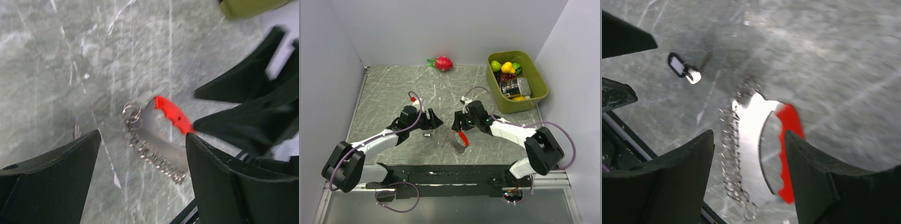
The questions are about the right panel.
### Which way, and how far, should the hand shift sideways to be centered on the red crescent at x=790, y=119?
Right: 43 mm.

### Which way, and how far, should the hand shift sideways to be centered on the small key at x=685, y=69?
Left: 92 mm.

### Approach-axis distance from fingertips to the small key at x=685, y=69, please.
124 mm.

### From the fingertips, how far forward (along the gripper axis) is the red crescent at x=790, y=119?
40 mm.

